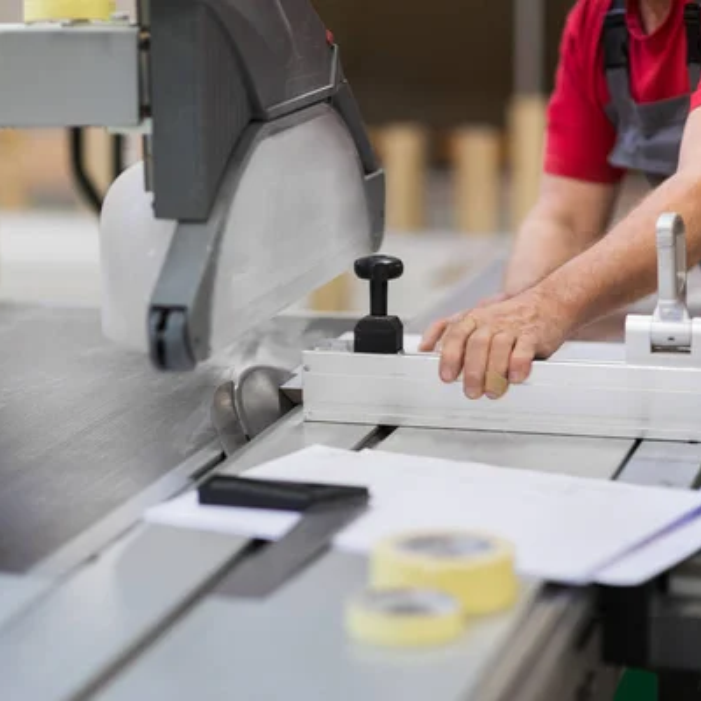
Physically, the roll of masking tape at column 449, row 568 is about 0.1 meters in length.
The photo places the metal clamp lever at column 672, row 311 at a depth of 1.9 meters.
